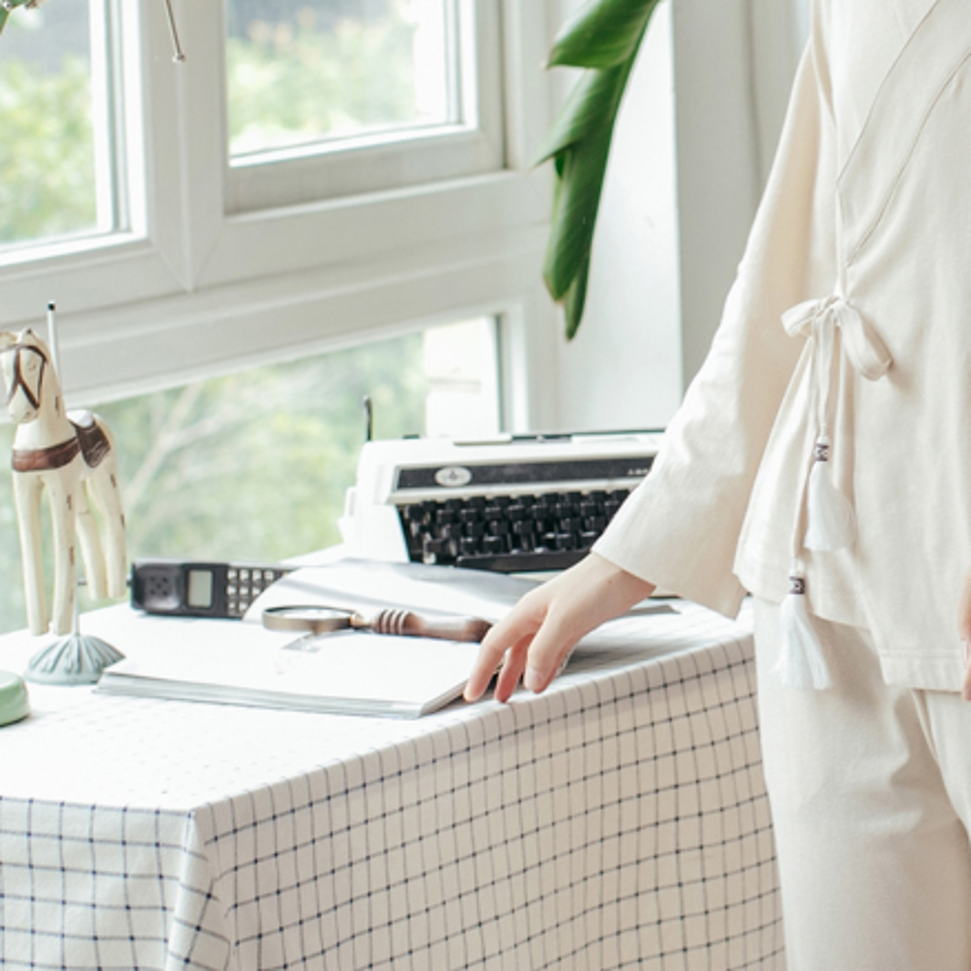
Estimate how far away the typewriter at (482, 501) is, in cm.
437.6
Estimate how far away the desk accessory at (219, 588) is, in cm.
428.3
